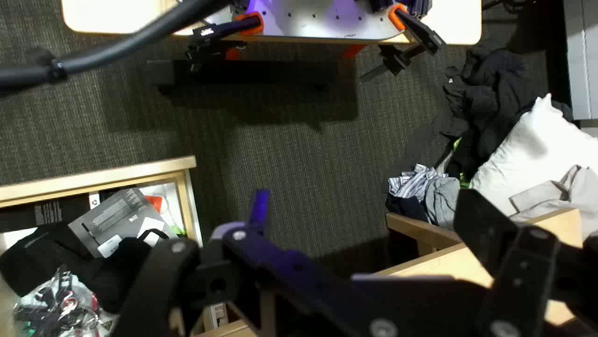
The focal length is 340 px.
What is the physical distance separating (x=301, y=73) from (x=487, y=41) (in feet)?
2.96

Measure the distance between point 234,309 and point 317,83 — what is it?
4.171 ft

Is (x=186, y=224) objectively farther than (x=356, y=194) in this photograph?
No

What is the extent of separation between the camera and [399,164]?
1.51 meters

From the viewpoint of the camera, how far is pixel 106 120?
3.781ft

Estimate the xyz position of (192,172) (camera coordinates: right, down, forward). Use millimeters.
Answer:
(-393, 11, 1245)

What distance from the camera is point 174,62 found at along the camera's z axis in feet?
3.70

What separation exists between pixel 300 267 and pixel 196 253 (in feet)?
0.12

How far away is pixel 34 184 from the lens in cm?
53.5

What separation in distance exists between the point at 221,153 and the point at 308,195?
38.5 centimetres

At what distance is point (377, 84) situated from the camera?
1.45m

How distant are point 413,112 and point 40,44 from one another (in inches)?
54.76

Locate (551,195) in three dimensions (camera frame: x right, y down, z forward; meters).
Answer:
(0.898, 0.094, 1.230)

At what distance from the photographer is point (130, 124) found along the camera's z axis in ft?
3.85

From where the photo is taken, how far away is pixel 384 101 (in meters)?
1.47

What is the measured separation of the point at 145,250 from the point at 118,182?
126 mm

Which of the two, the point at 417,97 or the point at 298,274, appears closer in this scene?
the point at 298,274

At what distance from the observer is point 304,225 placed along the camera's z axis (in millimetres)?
1397

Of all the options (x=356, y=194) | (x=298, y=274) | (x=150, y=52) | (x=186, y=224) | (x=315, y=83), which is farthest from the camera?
(x=356, y=194)

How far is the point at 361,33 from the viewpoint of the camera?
55.5 cm

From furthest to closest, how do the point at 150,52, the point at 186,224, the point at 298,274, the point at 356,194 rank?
the point at 356,194 > the point at 150,52 > the point at 186,224 > the point at 298,274

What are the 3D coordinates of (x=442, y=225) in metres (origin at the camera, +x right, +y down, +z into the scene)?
(0.552, 0.218, 1.340)

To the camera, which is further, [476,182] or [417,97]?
[417,97]
